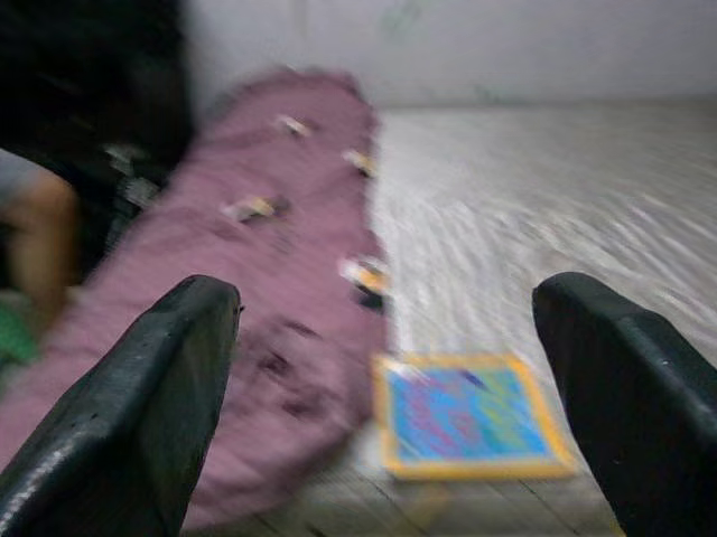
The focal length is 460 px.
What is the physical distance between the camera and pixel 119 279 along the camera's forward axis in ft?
2.426

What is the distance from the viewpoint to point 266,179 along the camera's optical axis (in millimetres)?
1019

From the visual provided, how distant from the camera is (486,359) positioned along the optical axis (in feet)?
1.856

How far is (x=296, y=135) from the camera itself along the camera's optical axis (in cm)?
124.1

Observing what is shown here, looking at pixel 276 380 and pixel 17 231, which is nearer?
pixel 276 380

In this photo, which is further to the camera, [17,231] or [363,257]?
[17,231]

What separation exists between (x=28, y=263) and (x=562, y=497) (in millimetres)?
1052

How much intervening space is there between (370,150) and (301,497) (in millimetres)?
906

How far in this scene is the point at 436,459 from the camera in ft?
1.466

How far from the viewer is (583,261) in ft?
2.427

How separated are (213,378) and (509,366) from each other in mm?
525

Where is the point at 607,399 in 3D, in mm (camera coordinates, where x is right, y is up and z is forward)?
(41, -22, 76)

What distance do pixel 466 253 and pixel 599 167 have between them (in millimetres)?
511

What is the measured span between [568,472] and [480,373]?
0.456 ft

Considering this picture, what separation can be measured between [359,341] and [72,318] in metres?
0.428

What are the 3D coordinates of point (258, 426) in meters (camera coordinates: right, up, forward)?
(-0.099, -0.164, 0.463)

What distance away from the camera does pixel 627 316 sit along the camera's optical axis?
7.4cm

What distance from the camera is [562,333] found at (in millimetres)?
92

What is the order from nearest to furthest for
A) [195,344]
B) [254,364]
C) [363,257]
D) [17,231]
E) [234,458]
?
[195,344] < [234,458] < [254,364] < [363,257] < [17,231]

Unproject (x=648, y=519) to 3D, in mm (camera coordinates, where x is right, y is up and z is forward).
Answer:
(43, -38, 68)

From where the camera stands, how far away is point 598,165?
106.8 cm

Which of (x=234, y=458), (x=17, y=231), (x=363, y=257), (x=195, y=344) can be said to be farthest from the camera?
(x=17, y=231)

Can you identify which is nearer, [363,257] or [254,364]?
[254,364]
